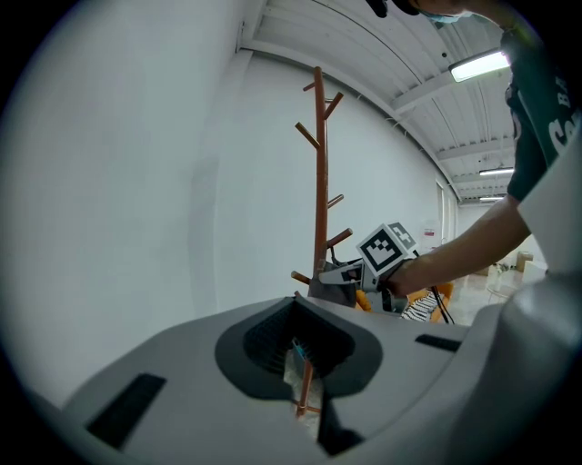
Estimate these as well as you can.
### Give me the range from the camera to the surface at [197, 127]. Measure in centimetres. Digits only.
60.7

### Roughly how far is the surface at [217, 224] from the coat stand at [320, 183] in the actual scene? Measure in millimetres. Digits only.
601

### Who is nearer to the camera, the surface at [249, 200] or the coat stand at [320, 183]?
coat stand at [320, 183]

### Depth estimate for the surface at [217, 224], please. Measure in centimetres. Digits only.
69.7

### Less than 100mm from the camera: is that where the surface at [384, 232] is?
No.

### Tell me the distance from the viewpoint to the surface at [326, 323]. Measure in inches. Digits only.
2.7

